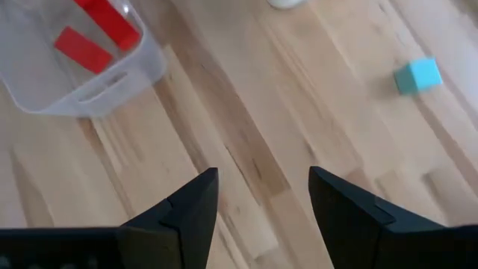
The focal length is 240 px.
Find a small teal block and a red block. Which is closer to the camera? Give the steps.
Small teal block: pixel (417, 77), depth ≈ 26.1 cm
Red block: pixel (85, 52), depth ≈ 29.6 cm
Depths: 26.1 < 29.6
Closer to the camera: small teal block
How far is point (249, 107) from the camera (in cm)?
29.7
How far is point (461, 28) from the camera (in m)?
0.30
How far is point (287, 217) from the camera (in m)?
0.28
